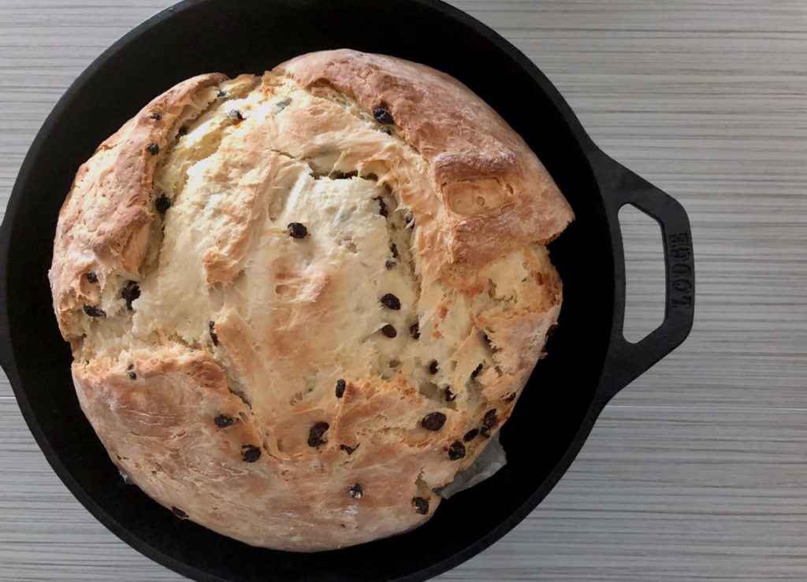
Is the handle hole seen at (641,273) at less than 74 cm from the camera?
Yep.
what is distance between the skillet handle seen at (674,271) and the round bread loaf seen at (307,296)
Somewhere around 16.0 cm.
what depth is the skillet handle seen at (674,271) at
41.0 cm from the camera.
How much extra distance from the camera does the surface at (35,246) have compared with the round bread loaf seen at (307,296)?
It's 8.3 cm farther away.
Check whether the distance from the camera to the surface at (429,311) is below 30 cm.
Nope.
